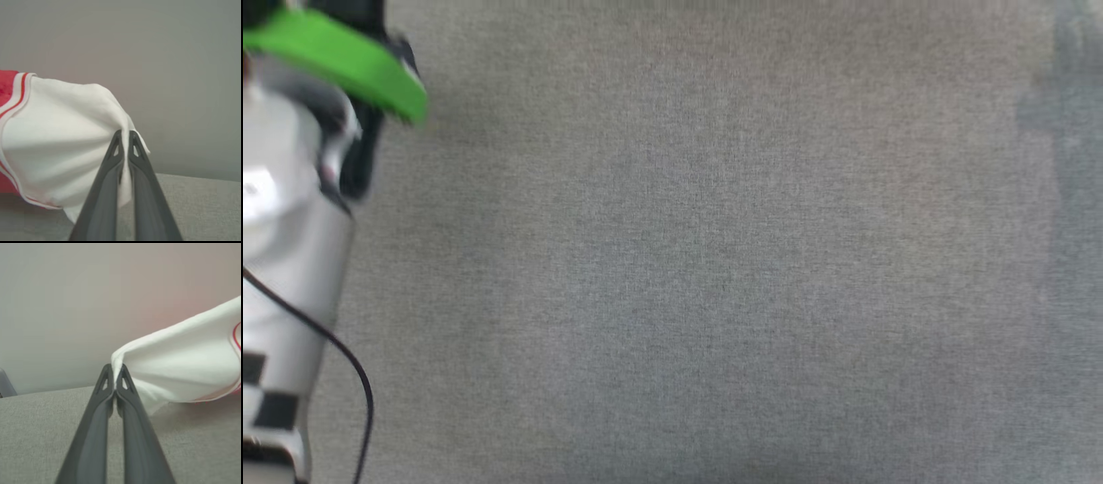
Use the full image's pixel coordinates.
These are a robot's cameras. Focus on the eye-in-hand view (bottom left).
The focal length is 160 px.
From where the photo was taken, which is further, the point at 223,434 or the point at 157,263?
the point at 157,263

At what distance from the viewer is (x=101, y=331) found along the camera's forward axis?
1.401ft

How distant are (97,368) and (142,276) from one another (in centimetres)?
28.1

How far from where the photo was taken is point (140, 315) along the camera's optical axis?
0.41 metres

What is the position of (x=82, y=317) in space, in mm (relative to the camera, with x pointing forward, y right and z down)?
(395, -93, -114)

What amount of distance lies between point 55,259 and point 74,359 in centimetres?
25.5

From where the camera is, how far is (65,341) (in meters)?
0.43

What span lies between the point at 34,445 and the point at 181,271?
1.370 feet

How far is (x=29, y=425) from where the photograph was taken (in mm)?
212

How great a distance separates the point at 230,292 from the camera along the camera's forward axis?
402mm

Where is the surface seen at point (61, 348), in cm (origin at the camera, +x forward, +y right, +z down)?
(44.3, -16.4, -4.4)

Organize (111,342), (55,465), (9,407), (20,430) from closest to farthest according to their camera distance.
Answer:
1. (55,465)
2. (20,430)
3. (9,407)
4. (111,342)

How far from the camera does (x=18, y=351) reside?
1.423 feet

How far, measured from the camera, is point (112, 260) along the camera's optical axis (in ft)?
1.07

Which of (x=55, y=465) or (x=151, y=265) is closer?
(x=55, y=465)

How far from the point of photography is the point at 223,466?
0.594 ft

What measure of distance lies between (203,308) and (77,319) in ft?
1.04

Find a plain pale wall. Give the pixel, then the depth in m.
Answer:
(62, 310), 0.377 m
